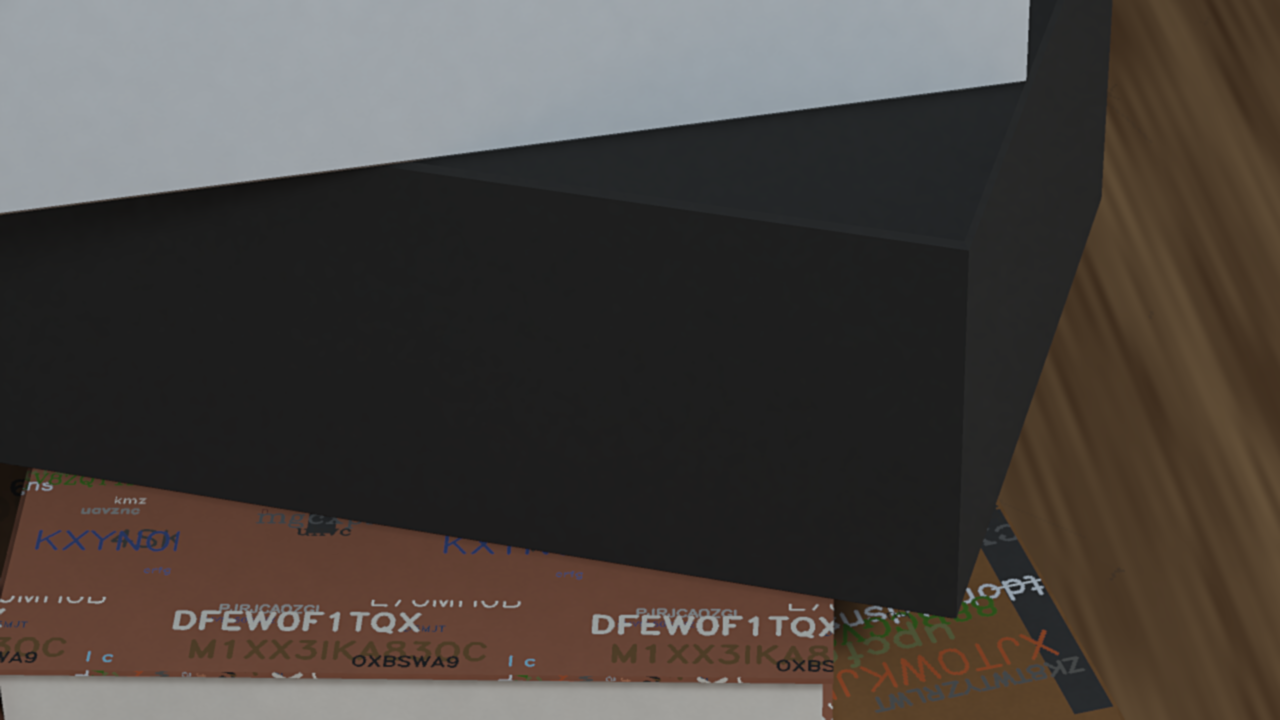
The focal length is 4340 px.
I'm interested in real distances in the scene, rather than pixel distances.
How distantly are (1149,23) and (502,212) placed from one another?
23.4 centimetres

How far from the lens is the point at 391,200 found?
1.923 ft

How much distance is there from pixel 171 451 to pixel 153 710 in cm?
4.1

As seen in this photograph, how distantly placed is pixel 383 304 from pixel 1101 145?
0.135 m

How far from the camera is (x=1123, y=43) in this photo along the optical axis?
77.9cm

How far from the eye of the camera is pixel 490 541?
2.024 ft

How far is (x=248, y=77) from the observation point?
56.9 centimetres

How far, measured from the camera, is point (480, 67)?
0.575 m

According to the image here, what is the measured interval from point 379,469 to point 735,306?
0.211 ft

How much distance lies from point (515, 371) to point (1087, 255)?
0.159 m

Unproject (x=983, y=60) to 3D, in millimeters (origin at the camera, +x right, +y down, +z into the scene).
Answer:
(47, -41, 591)

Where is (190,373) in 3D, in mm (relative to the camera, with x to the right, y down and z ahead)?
(-64, 2, 614)

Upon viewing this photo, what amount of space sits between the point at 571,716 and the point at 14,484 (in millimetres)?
110

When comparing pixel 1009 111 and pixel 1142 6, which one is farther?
pixel 1142 6

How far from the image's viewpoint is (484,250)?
1.925ft

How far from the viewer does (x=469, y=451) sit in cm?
60.8

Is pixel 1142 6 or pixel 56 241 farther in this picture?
pixel 1142 6

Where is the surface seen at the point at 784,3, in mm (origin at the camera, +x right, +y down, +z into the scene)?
(19, -48, 579)

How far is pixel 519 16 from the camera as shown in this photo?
572 millimetres

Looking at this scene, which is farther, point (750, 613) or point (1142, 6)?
point (1142, 6)

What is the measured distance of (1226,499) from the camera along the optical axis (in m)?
0.672
